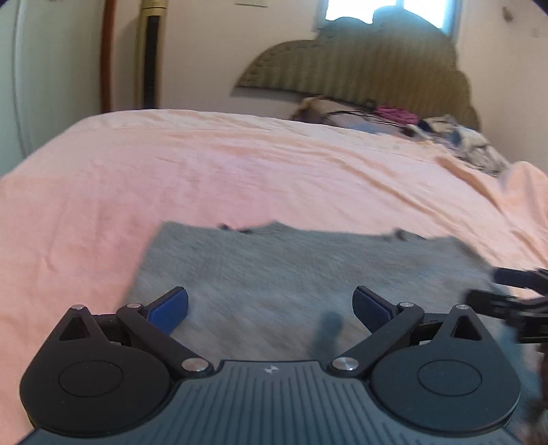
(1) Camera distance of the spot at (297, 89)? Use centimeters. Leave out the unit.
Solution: 126
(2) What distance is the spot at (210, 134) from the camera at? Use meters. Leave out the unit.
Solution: 0.46
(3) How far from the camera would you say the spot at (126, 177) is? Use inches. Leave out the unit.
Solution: 12
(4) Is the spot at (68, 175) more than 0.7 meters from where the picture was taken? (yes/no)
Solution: no
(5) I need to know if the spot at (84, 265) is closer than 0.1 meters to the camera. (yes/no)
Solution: no
